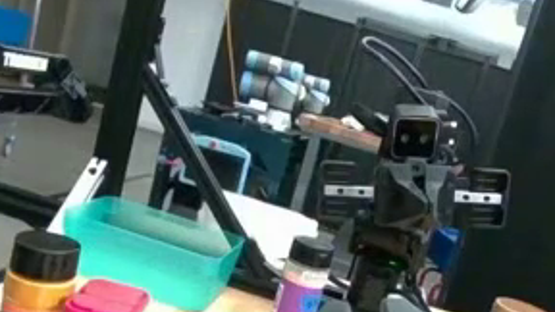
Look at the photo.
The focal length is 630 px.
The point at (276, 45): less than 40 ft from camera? Yep.
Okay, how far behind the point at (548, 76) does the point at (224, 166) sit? 4.1 ft.
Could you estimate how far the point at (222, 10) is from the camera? 18.9 ft.
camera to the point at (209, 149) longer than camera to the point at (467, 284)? Yep.
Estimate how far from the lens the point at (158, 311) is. 2.1 ft.
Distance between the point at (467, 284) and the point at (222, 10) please 15.0 ft.
